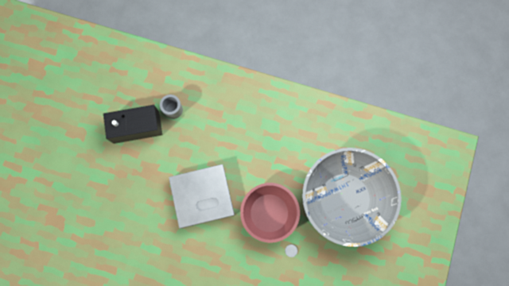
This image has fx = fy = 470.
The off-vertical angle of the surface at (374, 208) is 39°.
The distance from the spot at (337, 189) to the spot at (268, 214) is 11.2 cm.
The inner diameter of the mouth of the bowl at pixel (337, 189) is 13.1 cm.
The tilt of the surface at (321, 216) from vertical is 37°.
